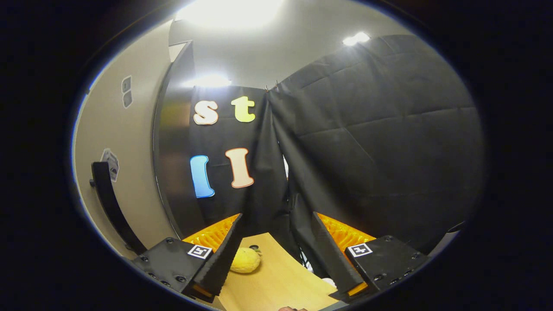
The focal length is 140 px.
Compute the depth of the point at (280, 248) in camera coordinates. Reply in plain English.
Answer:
Roughly 59.3 centimeters from the viewpoint.
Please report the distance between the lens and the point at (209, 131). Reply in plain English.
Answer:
About 84.6 centimeters from the camera.
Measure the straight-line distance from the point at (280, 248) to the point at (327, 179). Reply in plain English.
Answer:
They're about 50.3 centimeters apart.
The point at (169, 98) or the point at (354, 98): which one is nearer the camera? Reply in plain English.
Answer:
Pretty sure it's the point at (169, 98).
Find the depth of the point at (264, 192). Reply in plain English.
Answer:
It's about 93.4 centimeters away.
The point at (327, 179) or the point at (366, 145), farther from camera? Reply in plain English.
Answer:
My answer is the point at (327, 179).
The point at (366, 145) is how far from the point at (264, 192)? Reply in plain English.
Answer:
I'd say 73.0 centimeters.
